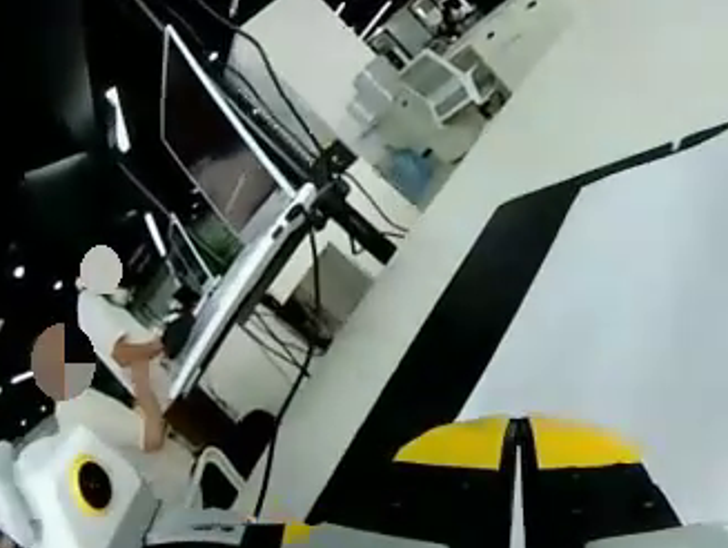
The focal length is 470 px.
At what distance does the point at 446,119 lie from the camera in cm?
311.5

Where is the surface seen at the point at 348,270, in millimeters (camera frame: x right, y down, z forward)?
(-67, -13, 2022)

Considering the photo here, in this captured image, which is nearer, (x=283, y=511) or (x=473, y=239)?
(x=283, y=511)

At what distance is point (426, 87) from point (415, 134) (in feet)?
1.715

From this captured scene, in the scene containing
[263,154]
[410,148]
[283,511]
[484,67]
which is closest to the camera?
[283,511]

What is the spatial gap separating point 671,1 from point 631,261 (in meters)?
0.439

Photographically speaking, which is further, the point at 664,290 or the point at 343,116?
the point at 343,116

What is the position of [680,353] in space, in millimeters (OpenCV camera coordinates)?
(112, 33, 142)

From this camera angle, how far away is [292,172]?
0.493m

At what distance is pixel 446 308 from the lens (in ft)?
1.155

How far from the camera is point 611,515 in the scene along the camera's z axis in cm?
6.1

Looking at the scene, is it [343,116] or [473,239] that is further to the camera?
[343,116]

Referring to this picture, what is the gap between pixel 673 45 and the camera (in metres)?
0.319

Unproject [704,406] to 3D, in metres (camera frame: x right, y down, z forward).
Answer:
(0.104, 0.047, 0.118)

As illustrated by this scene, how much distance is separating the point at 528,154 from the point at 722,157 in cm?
25.8

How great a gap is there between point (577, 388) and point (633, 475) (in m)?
0.118

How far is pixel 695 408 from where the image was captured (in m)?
0.121

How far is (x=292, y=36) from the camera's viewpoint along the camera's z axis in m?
4.086

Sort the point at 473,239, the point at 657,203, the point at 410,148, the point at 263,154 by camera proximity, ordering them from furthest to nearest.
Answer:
the point at 410,148, the point at 263,154, the point at 473,239, the point at 657,203

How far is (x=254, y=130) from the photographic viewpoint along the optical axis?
477mm

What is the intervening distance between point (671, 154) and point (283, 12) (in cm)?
471.1

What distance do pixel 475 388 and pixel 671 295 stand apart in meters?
0.121

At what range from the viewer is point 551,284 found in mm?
253
